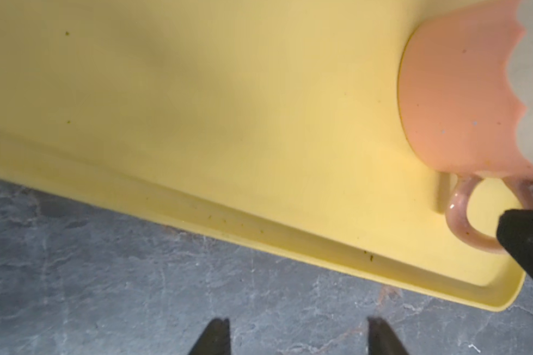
If the camera rolled a full turn around its lens axis, which side of the image would the yellow tray @ (63,19) be on, right or left? Left
If someone blew on the peach mug @ (487,88) from the side facing away from the middle of the photo, which way would it drift in the image, left or right? Left
